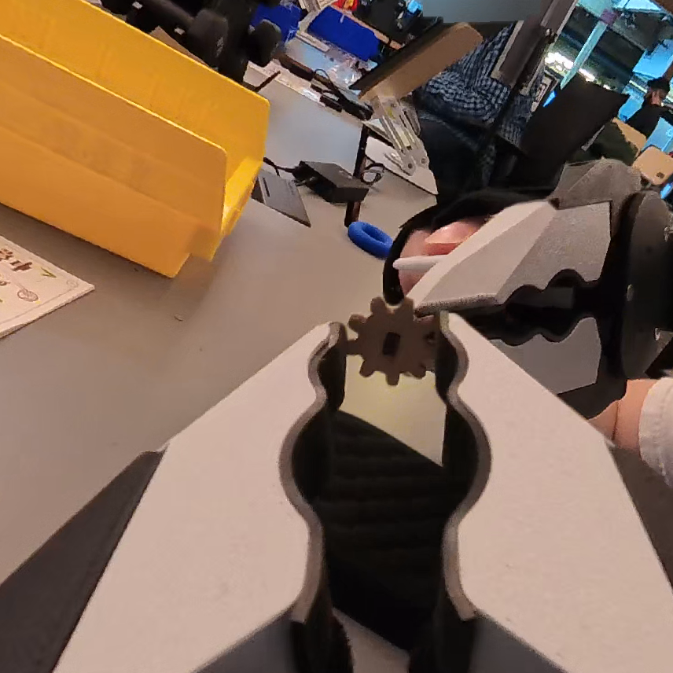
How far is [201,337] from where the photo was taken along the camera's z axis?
16.29 inches

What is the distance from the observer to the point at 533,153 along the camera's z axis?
88.75 inches

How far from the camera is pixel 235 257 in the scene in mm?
535

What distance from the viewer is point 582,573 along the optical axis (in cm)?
7.1

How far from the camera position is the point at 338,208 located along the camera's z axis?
0.925 m

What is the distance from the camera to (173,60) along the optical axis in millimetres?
574

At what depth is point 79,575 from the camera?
3.03 inches

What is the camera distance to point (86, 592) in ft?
0.244

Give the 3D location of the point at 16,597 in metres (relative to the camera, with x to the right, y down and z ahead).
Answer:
(-0.036, 0.030, 0.075)

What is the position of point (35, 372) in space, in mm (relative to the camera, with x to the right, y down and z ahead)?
(-143, 19, 321)

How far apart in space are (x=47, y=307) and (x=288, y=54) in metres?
1.583

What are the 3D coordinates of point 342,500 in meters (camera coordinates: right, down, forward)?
(0.004, 0.082, 0.308)

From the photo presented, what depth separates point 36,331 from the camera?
0.346 m
